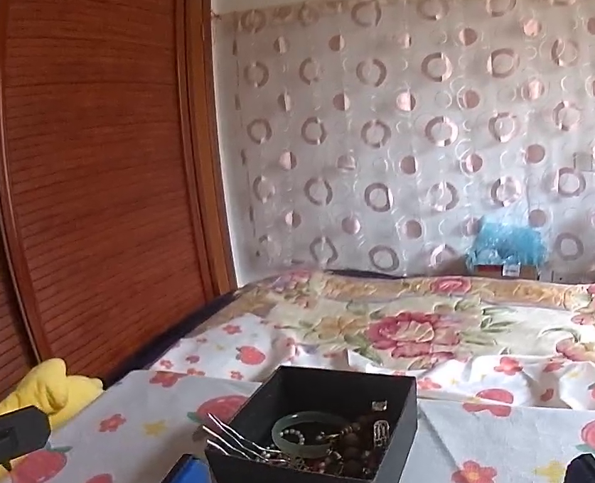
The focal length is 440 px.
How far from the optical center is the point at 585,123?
1.660 m

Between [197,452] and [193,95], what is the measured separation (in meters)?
1.291

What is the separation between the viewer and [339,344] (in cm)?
113.0

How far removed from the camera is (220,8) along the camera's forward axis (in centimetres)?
230.8

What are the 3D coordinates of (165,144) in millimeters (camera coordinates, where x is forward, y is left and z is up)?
(1336, 422, 319)

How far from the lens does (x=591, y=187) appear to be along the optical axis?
1.701m

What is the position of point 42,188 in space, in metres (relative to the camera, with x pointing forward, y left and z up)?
(0.917, 0.611, 0.157)

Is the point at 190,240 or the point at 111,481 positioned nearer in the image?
the point at 111,481

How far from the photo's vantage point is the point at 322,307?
1.378 m

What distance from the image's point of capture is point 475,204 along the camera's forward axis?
1.993m

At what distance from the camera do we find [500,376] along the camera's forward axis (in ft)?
2.752

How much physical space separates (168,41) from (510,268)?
1.654 m

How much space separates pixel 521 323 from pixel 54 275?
1227 millimetres

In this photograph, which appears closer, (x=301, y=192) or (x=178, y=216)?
(x=178, y=216)

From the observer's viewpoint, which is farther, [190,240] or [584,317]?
[190,240]

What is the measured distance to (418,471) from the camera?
293 millimetres

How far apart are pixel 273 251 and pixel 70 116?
1.609 meters

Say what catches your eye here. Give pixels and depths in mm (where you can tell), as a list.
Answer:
- silver hair comb (234, 439): 302 mm
- wooden wardrobe (35, 144): 892 mm
- pale green bangle (305, 433)
